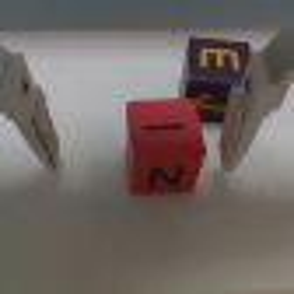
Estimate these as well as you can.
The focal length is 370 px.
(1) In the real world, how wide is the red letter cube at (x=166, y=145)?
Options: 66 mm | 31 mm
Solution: 31 mm
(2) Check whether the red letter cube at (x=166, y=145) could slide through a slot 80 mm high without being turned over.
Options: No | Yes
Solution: Yes
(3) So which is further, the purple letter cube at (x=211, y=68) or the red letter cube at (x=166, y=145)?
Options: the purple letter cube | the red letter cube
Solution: the purple letter cube
